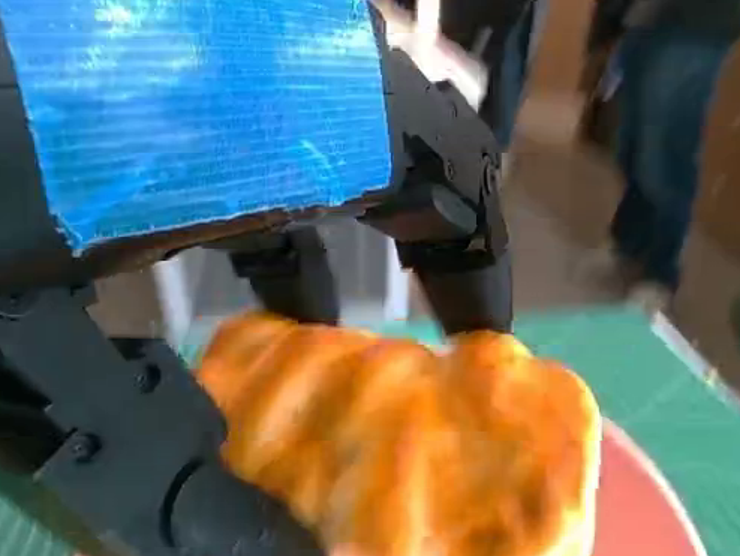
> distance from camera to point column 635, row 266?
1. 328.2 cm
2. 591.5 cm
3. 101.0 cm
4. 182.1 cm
4
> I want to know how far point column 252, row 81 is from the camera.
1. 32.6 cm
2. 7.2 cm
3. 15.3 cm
2
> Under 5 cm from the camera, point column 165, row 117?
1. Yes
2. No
2
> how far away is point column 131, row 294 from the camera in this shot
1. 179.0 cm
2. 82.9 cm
1
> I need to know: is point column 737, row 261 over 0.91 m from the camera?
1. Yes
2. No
1
